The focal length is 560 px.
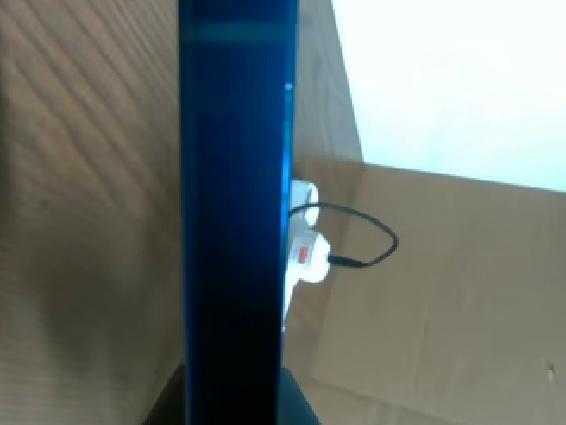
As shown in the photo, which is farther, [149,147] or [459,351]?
[459,351]

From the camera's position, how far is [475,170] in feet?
3.328

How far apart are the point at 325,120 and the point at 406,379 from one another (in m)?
0.483

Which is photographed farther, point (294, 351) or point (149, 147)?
point (294, 351)

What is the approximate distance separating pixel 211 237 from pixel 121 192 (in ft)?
0.884

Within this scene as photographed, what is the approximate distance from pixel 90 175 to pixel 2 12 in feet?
0.313

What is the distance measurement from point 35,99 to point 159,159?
0.118 meters

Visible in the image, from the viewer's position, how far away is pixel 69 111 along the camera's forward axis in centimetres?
25.3

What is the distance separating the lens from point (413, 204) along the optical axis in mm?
1057

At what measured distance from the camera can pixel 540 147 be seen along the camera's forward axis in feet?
2.877

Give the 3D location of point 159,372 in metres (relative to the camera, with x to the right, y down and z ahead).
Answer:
(-0.091, 0.117, 0.409)

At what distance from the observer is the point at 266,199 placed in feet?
0.177

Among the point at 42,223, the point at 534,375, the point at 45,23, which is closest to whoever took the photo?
the point at 45,23

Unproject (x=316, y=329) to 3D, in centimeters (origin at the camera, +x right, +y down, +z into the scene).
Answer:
(5.5, 19.9, 97.3)

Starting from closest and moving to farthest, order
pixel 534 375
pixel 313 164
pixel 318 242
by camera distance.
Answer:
1. pixel 318 242
2. pixel 313 164
3. pixel 534 375

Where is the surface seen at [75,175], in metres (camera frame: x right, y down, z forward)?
(-0.102, -0.018, 0.267)

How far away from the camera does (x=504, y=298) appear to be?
97.0 cm

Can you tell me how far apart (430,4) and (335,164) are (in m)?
0.301

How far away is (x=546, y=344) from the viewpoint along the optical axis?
36.77 inches

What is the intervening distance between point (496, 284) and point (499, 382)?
16.0 cm

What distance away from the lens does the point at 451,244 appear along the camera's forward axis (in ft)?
3.339

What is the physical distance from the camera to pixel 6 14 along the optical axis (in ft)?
0.674

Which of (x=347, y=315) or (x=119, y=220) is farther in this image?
(x=347, y=315)
